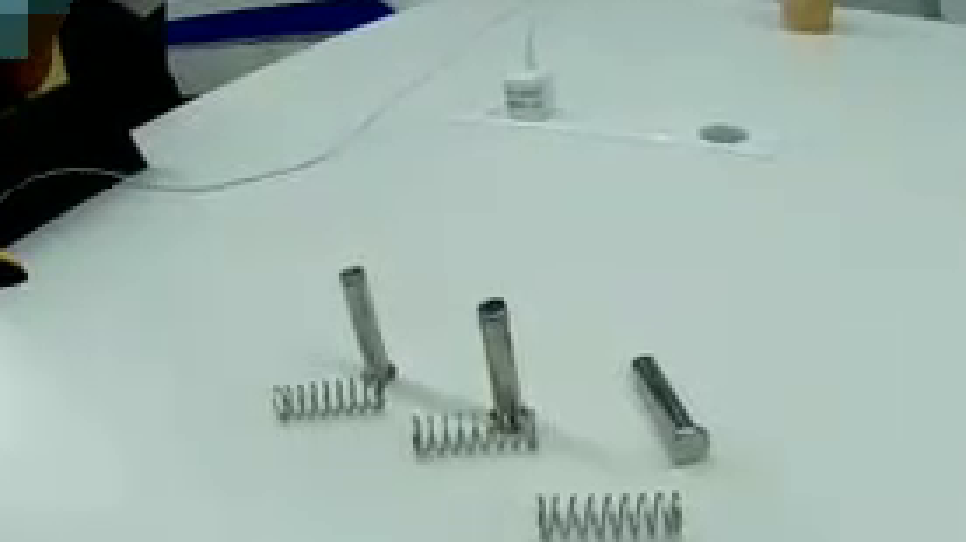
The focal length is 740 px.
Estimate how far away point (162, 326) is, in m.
0.41
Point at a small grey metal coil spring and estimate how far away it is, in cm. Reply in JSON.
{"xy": [617, 519], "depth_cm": 24.9}
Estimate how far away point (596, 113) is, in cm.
62.1
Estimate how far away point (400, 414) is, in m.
0.32
